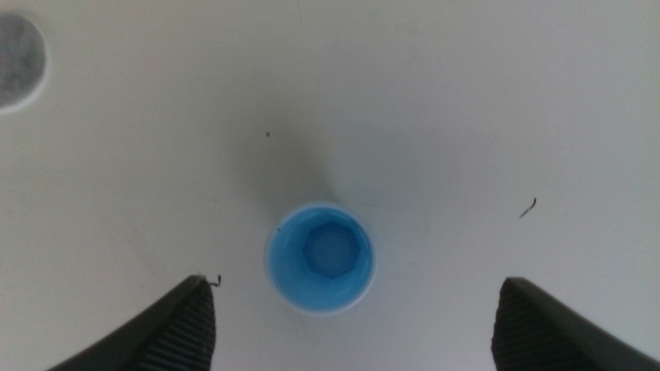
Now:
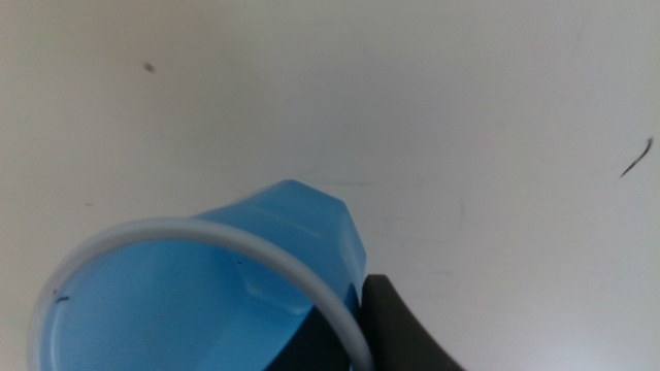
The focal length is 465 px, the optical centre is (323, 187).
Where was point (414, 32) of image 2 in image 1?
[405, 126]
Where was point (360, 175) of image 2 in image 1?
[369, 199]
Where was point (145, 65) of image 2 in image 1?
[263, 128]
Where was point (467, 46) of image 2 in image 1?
[433, 137]
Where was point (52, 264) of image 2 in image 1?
[187, 231]
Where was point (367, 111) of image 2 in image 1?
[376, 165]
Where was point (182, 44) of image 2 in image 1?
[284, 120]
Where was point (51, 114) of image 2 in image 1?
[209, 147]
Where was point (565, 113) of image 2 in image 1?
[486, 178]
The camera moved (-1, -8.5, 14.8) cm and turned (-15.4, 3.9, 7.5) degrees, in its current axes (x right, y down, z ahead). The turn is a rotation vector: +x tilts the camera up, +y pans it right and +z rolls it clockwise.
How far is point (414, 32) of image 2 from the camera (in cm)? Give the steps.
Same point in image 1: (405, 126)
Lens distortion: small
With the camera's turn undone = (405, 126) rotated by (15.4, -3.9, -7.5) degrees = (360, -17)
Disparity in x = 360 − 414 = -54 px
Pixels from centre = 360 − 323 = 37 px
Depth = (focal length × move right − pixels from centre × move ahead) / disparity = (465 × (-1) − 37 × 14.8) / (-54) = (-465 − 547.6) / (-54) = -1012.6 / (-54) = 18.8 cm
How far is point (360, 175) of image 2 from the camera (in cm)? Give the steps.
Same point in image 1: (369, 199)
Lens distortion: small
With the camera's turn undone = (369, 199) rotated by (15.4, -3.9, -7.5) degrees = (331, 68)
Disparity in y = 68 − 175 = -107 px
Pixels from centre = 68 − 187 = -119 px
Depth = (focal length × move down − pixels from centre × move ahead) / disparity = (465 × (-8.5) − (-119) × 14.8) / (-107) = (-3952.5 − (-1761.2)) / (-107) = -2191.3 / (-107) = 20.5 cm
